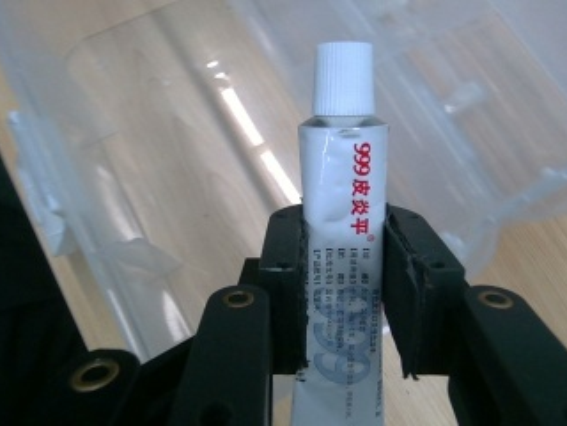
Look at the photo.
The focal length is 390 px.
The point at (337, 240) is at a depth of 91 mm.
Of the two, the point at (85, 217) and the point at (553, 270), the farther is the point at (553, 270).
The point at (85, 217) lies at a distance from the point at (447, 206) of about 249 mm.
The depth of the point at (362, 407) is 94 mm.
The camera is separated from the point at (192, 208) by 296 mm.
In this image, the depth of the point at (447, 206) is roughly 296 mm.
